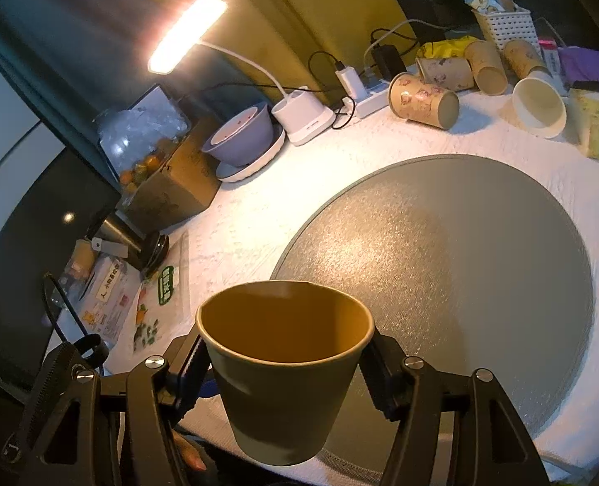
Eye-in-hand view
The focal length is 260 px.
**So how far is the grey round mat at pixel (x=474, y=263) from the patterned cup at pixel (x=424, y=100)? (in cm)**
21.4 centimetres.

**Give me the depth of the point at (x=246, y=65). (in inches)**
16.2 inches.

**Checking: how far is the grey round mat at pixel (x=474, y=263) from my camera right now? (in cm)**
17.0 centimetres.

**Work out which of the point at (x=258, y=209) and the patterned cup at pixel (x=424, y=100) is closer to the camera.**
The patterned cup at pixel (x=424, y=100).

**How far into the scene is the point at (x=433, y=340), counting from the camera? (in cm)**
15.6 centimetres.

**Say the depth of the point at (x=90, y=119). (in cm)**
48.2 centimetres.

